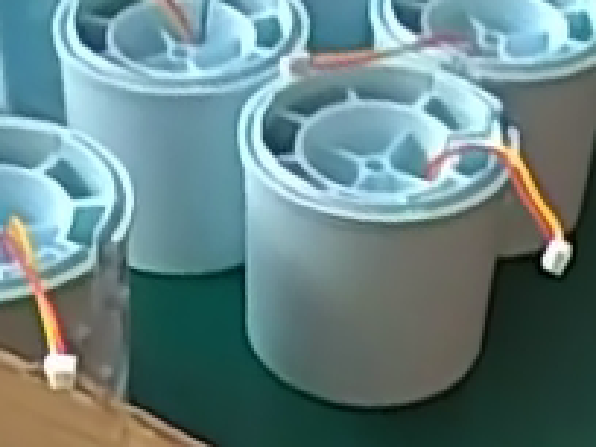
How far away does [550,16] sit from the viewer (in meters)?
0.38

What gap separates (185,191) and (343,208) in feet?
0.19

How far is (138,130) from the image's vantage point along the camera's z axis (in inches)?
13.92

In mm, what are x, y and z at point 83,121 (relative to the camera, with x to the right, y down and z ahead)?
(-47, -22, 358)

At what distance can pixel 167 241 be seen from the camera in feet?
1.21

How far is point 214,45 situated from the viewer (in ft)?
1.21

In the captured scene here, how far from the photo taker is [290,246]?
32.2 cm

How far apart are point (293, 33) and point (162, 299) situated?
0.225 ft

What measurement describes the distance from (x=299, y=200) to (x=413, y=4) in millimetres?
79

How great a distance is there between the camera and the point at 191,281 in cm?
37.1

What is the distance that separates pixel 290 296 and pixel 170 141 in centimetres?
4.6

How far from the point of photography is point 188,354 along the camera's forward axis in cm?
38.6

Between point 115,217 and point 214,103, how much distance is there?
0.05 metres

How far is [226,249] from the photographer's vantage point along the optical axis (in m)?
0.37

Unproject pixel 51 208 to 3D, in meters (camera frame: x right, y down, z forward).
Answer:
(-0.048, -0.003, 0.319)

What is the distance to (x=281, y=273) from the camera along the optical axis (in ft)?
1.08

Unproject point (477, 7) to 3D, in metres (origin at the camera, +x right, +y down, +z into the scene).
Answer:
(0.041, -0.050, 0.379)
